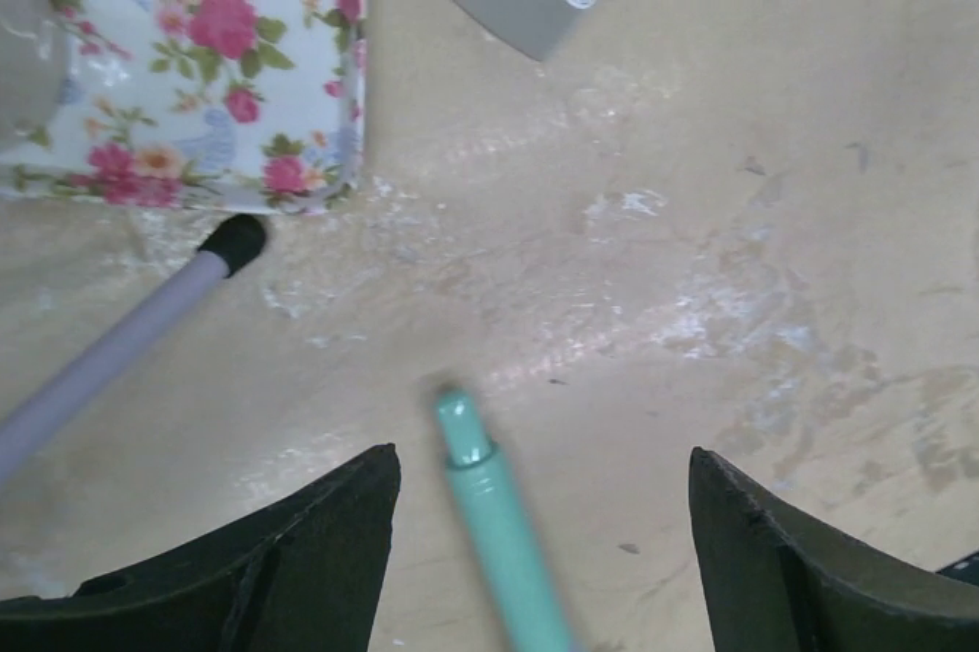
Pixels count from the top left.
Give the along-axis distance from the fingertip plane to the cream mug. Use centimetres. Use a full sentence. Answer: Measured along the approach axis, the fingertips are short of the cream mug by 13.2 centimetres.
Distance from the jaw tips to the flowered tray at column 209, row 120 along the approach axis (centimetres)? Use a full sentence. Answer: Counting only the direction the gripper points, the flowered tray is ahead of the jaw tips by 16.4 centimetres.
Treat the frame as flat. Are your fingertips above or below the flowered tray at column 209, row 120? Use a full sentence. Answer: The fingertips appear below the flowered tray at column 209, row 120 in the frame.
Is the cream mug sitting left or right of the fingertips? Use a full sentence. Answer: With respect to the fingers, the cream mug is located on the left.
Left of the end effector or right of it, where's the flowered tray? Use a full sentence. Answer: Relative to the end effector, the flowered tray falls on the left.
